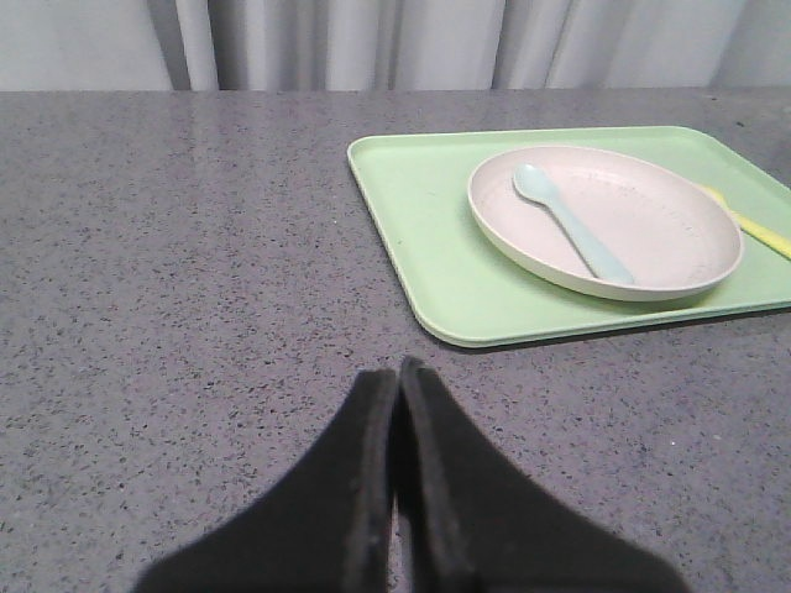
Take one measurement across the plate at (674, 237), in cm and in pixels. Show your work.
Actual size ≈ 19.2 cm
Opposite edges: (467, 192), (741, 255)
Size in pixels = √((741 - 467)² + (255 - 192)²) = 281 px
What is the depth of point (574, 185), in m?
0.514
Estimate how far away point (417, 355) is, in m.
0.352
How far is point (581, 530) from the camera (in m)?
0.066
